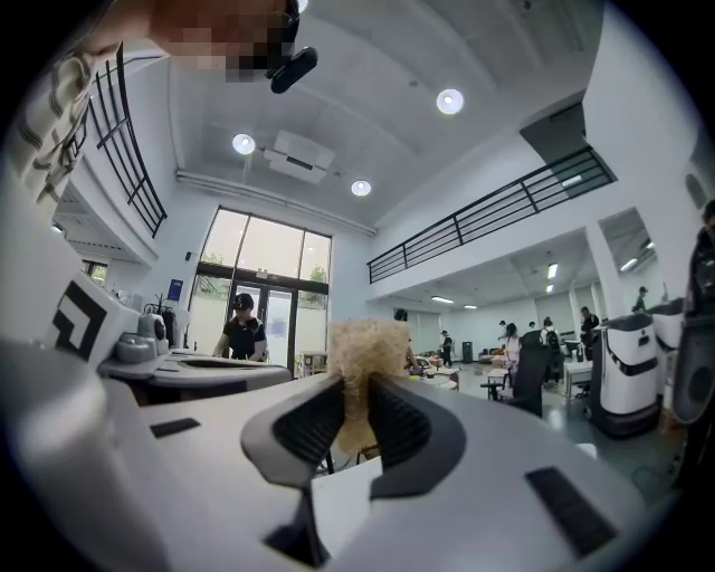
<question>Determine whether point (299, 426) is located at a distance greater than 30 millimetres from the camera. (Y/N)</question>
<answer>Y.</answer>
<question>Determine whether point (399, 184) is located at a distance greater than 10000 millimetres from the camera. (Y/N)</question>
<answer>N.</answer>
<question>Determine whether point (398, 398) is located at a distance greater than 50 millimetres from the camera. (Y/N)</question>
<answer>Y.</answer>
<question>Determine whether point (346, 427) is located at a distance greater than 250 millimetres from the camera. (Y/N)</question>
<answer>N.</answer>
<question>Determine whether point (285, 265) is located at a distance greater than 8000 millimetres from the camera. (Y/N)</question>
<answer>N.</answer>
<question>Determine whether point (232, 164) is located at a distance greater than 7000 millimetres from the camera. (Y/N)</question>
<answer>N.</answer>
